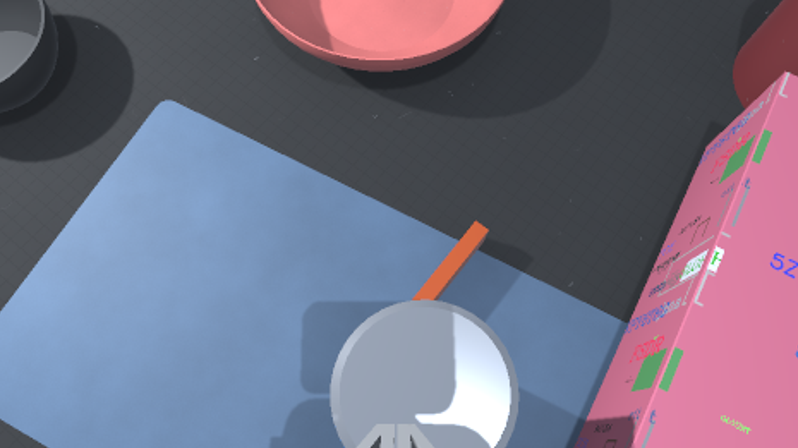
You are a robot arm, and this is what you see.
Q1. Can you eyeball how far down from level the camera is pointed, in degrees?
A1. 68

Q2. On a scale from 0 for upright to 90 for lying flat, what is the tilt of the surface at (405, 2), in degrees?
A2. 90

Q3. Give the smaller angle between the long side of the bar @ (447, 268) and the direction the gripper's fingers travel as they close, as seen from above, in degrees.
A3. 52

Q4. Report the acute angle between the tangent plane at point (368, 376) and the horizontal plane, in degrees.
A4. 0

